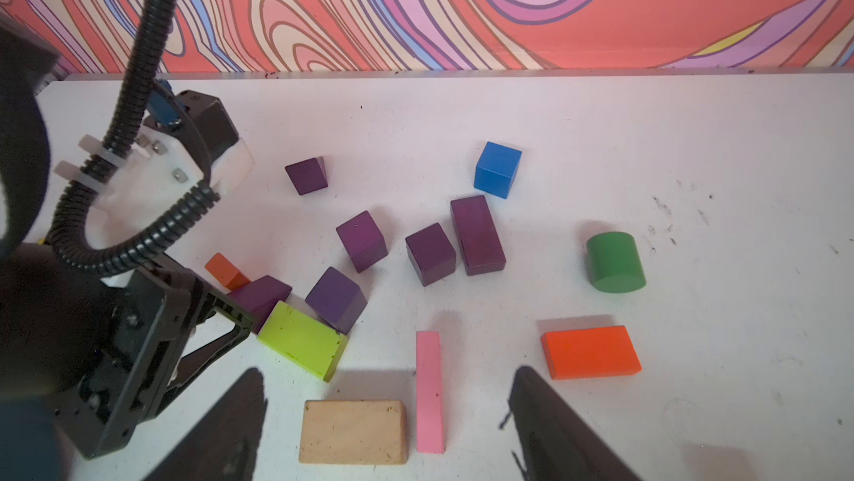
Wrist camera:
**Question:** Let me know the depth of the plain wooden block @ (354, 432). Round it.
**Answer:** The camera is 8 inches from the plain wooden block @ (354, 432).

**Question:** narrower than 2 inches, the cube @ (337, 300)? (Y/N)
**Answer:** Y

**Question:** Depth estimate for the cube @ (337, 300), please. Round it.
**Answer:** Around 10 inches.

